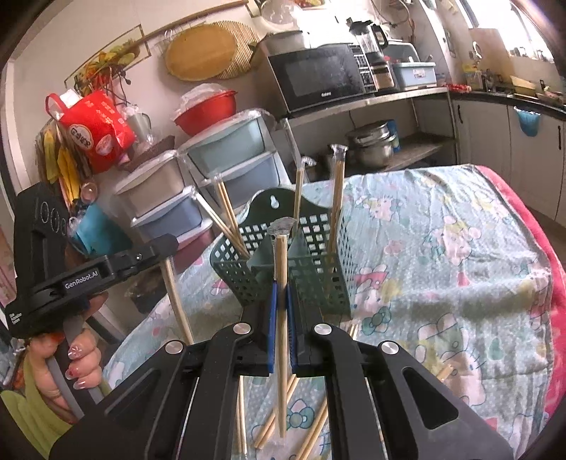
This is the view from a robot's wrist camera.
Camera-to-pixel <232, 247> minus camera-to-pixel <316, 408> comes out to sixteen centimetres.
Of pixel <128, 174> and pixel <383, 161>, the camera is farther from pixel <383, 161>.
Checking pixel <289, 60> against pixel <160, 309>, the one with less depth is pixel <160, 309>.
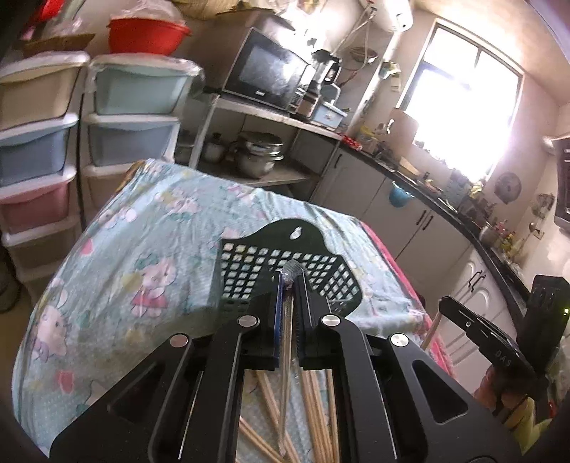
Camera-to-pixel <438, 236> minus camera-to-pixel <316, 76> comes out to thirty-two centimetres.
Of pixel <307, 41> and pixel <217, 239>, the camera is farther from pixel <307, 41>.
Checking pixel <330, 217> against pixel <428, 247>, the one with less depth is pixel <330, 217>.
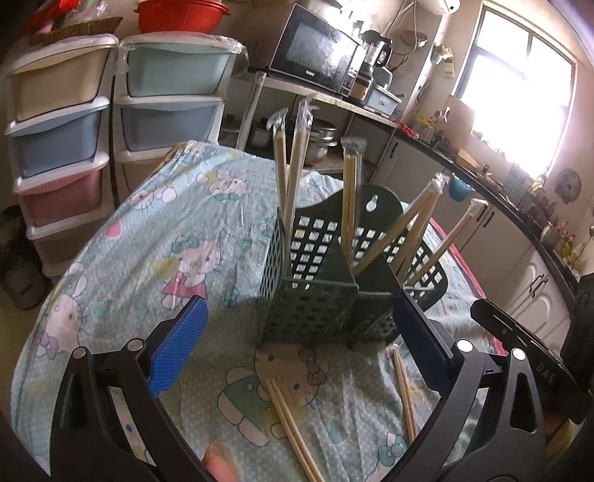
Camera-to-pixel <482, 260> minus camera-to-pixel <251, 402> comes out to one hundred centimetres.
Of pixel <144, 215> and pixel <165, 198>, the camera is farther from pixel <165, 198>.
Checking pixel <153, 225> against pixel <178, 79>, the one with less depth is pixel <153, 225>.
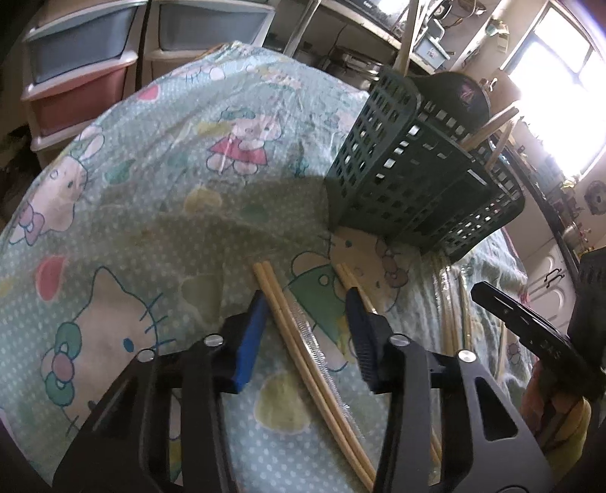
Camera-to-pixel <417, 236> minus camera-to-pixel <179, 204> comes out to six centimetres.
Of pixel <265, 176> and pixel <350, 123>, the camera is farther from pixel <350, 123>.
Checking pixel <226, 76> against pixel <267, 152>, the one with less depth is pixel <267, 152>.
